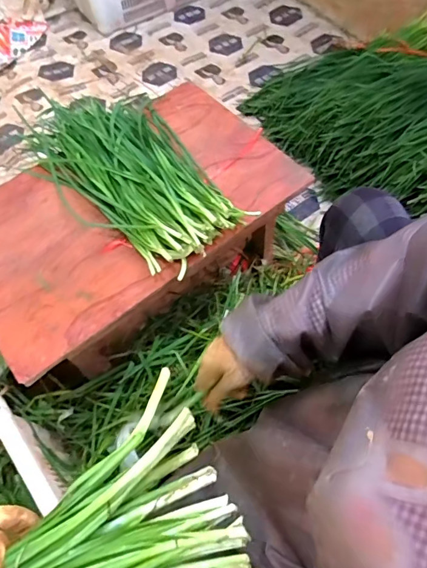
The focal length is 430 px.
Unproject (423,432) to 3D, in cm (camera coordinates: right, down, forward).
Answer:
(13.6, 9.6, 27.6)

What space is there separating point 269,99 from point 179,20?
52.2 cm

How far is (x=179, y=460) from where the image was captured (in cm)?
36.0

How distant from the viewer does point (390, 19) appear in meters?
1.28

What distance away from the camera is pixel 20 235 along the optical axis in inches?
29.14

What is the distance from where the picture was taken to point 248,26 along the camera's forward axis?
4.746 feet

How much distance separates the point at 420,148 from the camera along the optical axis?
0.94 metres

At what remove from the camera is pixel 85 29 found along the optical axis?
1.46 m

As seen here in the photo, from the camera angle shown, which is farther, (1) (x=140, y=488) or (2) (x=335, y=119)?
(2) (x=335, y=119)

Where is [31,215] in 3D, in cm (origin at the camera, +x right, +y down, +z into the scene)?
(-32.2, -12.2, 75.5)

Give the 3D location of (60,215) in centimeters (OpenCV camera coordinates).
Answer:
(-26.8, -12.1, 74.7)

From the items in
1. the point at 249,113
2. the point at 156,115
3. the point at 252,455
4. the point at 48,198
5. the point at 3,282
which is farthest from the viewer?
the point at 249,113

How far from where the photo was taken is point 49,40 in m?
1.45

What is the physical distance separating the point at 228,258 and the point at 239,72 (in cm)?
76.0

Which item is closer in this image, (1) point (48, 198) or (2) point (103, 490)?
(2) point (103, 490)

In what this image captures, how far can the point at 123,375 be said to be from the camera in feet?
2.56

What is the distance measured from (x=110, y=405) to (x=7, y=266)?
0.30m

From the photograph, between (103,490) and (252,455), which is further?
(252,455)

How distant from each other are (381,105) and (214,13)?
80.9 cm

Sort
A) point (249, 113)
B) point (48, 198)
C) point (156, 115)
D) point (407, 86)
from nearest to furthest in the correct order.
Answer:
point (48, 198), point (156, 115), point (407, 86), point (249, 113)

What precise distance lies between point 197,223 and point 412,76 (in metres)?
0.73

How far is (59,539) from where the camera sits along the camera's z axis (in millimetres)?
311

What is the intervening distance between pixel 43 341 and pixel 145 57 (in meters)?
1.12
